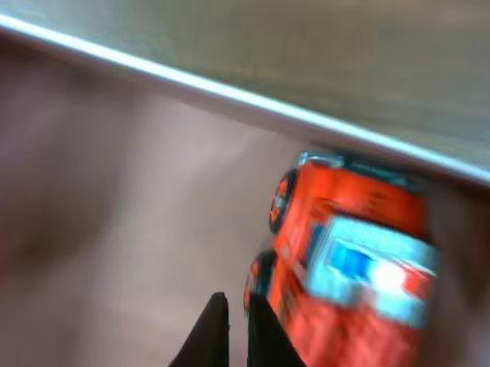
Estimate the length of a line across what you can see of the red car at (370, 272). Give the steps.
Physical size ≈ 5.7 cm
Opposite edges: (270, 249), (430, 287)
Size in the image = √((430 − 270)² + (287 − 249)²) = 164 px
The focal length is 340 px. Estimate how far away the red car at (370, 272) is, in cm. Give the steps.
Distance from the camera = focal length × physical size / size in the image = 340 × 5.7 / 164 = 11.8 cm
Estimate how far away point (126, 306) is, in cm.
18.3
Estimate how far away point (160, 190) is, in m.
0.174
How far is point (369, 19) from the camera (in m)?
0.162
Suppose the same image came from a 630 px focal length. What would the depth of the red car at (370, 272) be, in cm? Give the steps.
Distance from the camera = focal length × physical size / size in the image = 630 × 5.7 / 164 = 21.9 cm
